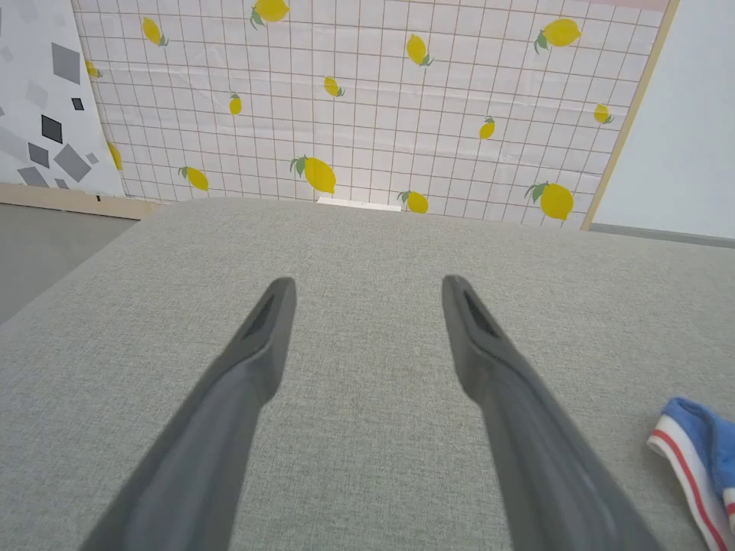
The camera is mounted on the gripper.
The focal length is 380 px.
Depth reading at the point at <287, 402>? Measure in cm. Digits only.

21.6

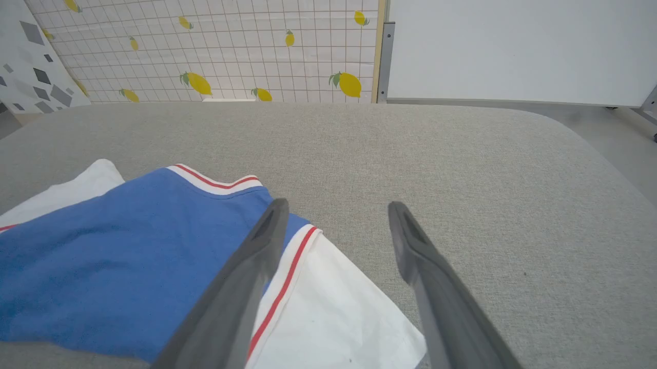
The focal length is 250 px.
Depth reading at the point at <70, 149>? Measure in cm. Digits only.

35.3

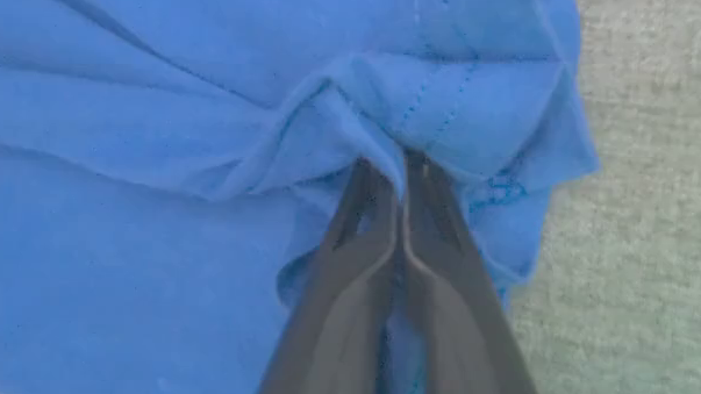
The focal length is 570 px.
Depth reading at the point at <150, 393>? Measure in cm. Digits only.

14.1

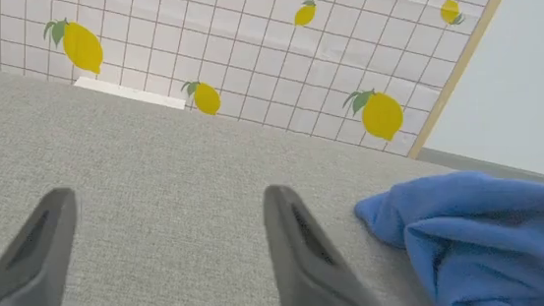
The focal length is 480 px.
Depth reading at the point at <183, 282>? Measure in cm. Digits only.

23.8

